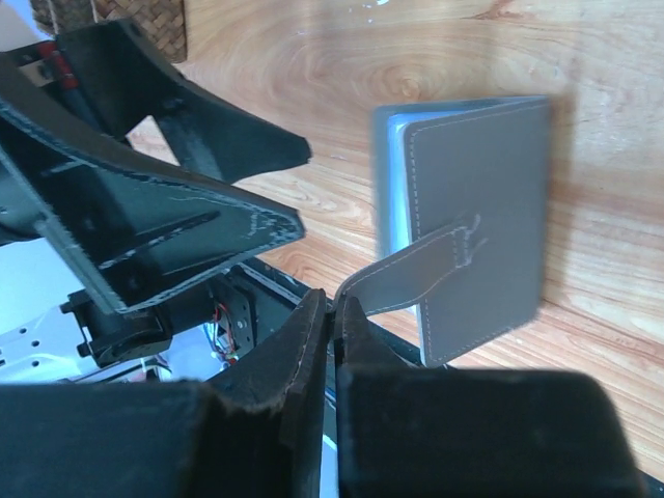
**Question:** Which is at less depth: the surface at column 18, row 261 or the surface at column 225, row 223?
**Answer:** the surface at column 225, row 223

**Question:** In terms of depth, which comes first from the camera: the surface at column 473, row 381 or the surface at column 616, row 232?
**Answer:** the surface at column 473, row 381

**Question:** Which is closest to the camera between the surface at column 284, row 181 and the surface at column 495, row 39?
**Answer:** the surface at column 495, row 39

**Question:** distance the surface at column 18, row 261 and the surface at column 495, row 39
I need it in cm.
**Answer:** about 73.7 centimetres

